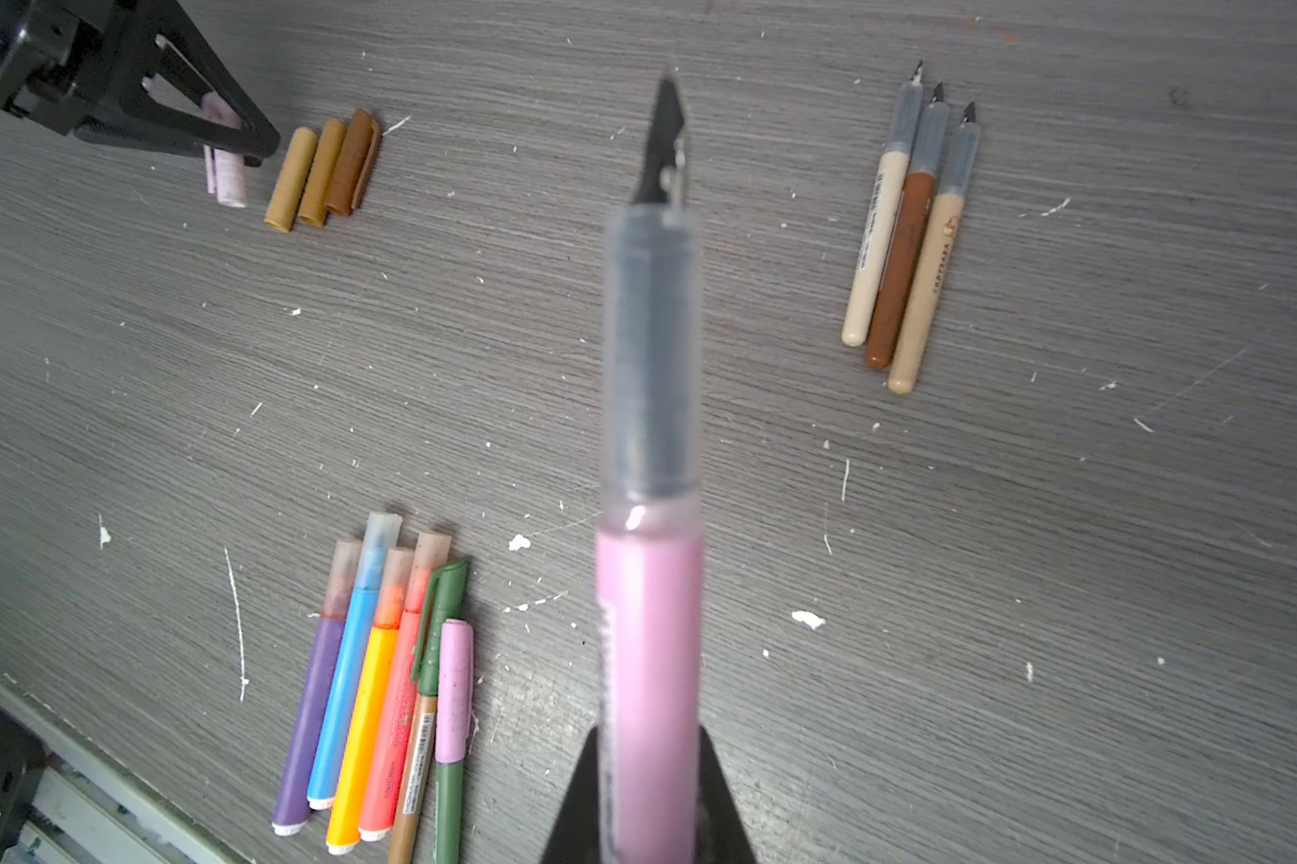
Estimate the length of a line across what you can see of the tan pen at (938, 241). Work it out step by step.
Actual size ~ 12.7 cm
Edges: (900, 393), (973, 103)
Apparent size = sqrt((973 - 900)**2 + (393 - 103)**2) = 299 px
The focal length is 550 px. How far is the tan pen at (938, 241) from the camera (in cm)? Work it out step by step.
Depth = focal length * actual size / apparent size = 550 * 12.7 / 299 = 23.4 cm
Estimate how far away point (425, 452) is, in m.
0.292
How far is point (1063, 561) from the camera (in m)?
0.210
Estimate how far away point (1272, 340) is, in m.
0.204
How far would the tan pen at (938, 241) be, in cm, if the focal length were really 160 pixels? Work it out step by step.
Depth = focal length * actual size / apparent size = 160 * 12.7 / 299 = 6.8 cm
